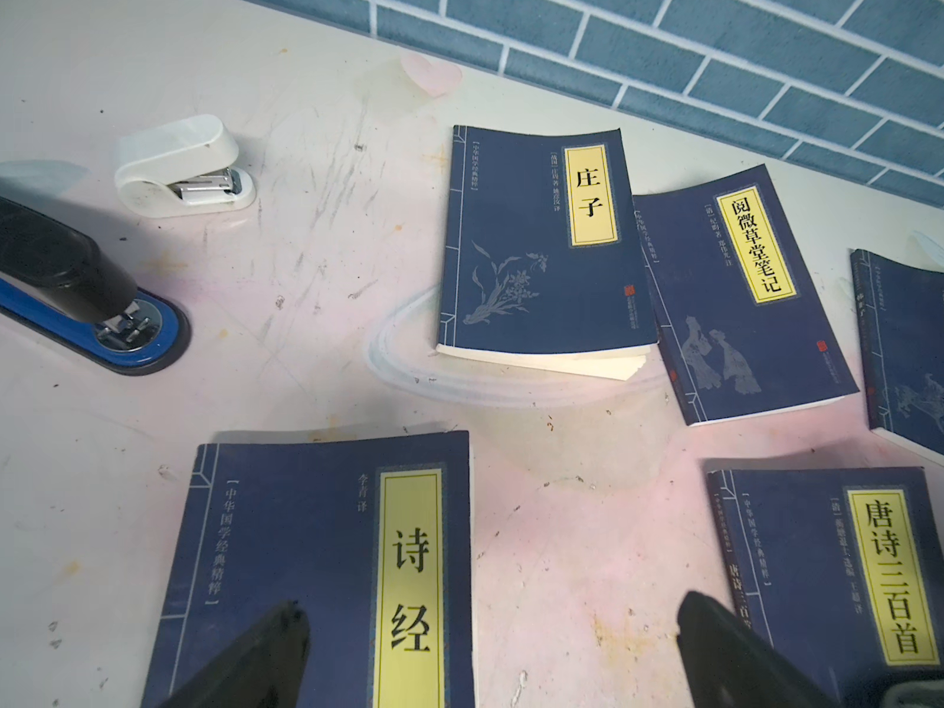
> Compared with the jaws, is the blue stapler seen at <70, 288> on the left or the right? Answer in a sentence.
The lateral correction needed for the blue stapler seen at <70, 288> is to the left.
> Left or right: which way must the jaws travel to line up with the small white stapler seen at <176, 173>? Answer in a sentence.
Relative to my fingers, the small white stapler seen at <176, 173> is on my left.
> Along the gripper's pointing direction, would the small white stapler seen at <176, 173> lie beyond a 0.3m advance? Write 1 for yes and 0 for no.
0
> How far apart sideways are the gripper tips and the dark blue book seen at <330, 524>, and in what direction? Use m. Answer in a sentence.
The horizontal offset in the image from the tool tip to the dark blue book seen at <330, 524> is 0.072m to the left.
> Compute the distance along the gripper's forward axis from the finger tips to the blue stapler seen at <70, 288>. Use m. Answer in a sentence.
Looking down the gripper's axis, the fingertips are behind the blue stapler seen at <70, 288> by 0.092m.
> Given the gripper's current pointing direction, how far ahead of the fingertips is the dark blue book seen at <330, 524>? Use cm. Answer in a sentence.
The forward offset of the dark blue book seen at <330, 524> from the gripper's fingertips along the gripper's axis is 6.9cm.
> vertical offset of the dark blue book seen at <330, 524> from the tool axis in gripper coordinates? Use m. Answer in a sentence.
The TCP, moving up or down in gripper coordinates to center on the dark blue book seen at <330, 524>, needs to go 0.046m down.
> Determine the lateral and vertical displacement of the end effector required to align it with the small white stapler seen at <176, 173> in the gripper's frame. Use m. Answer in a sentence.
In the gripper's own frame, pointing the fingers straight at the small white stapler seen at <176, 173> calls for a shift of 0.170m to the left and 0.084m up.
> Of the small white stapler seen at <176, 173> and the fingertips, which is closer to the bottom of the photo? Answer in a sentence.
The fingertips are nearer the bottom of the photo than the small white stapler seen at <176, 173>.
